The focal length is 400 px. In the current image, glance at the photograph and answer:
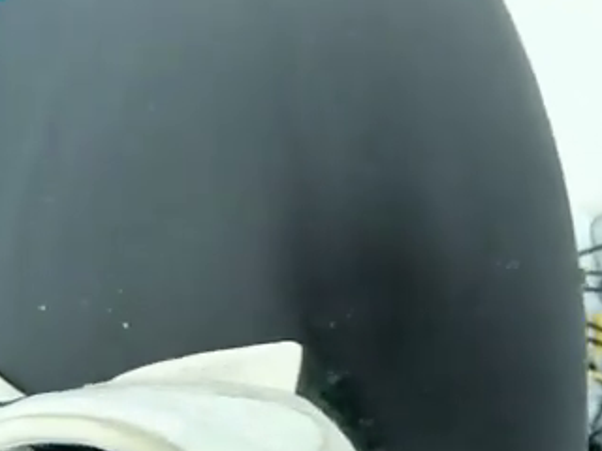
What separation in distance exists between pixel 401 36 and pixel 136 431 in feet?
0.659

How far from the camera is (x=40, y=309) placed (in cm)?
15.1

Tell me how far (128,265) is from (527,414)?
176 mm

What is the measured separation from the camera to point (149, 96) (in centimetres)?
18.0

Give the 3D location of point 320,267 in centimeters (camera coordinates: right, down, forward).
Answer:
(0.7, 1.6, 14.9)

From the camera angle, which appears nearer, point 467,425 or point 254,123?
point 467,425

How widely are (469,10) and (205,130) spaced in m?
0.162

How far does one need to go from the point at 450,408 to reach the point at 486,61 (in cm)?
17.1

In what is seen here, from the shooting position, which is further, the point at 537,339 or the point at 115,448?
the point at 537,339

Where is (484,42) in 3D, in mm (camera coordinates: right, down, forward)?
(94, -107, 185)

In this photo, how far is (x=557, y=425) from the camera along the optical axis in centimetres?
12.5

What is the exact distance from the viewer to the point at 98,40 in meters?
0.199

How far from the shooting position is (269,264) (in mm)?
151

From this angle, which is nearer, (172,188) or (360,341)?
(360,341)

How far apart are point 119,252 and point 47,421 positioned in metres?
0.095

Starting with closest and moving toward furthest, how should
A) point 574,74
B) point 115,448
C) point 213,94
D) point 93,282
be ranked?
point 115,448 < point 93,282 < point 213,94 < point 574,74

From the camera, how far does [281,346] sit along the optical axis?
5.41 inches

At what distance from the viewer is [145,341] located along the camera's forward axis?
0.144 m

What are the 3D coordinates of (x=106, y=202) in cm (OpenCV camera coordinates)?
(-8.7, -1.5, 16.4)

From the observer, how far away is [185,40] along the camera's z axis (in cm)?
19.1

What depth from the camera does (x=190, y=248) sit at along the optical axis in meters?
0.154

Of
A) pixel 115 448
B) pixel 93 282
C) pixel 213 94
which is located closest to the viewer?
pixel 115 448

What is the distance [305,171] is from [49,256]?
121 mm
